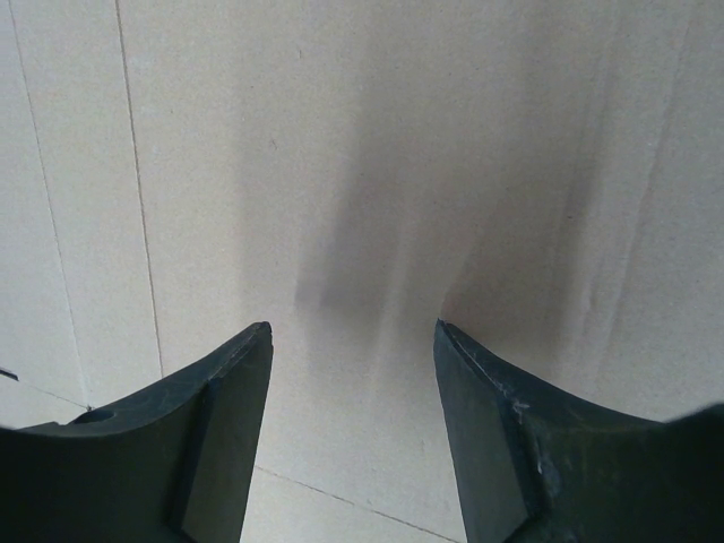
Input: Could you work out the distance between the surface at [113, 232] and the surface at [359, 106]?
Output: 13.0 cm
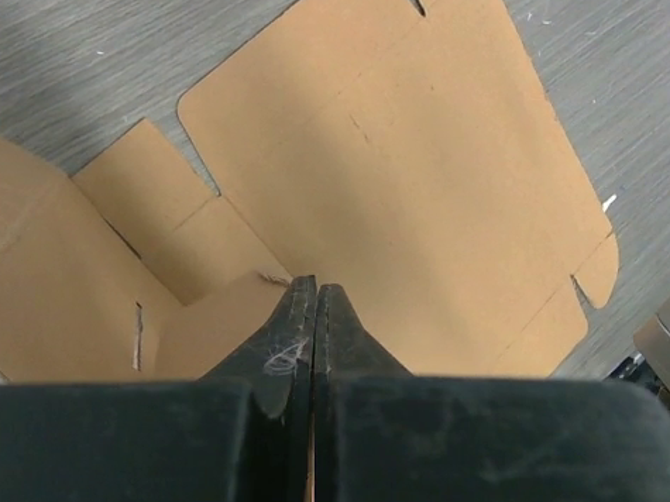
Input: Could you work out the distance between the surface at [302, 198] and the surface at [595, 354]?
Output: 33.1 cm
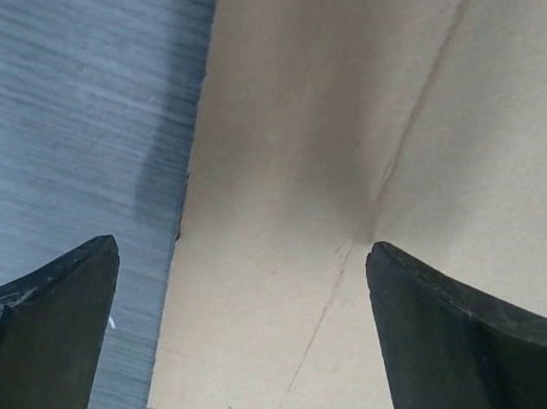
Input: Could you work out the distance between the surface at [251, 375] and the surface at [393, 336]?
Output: 10.0 cm
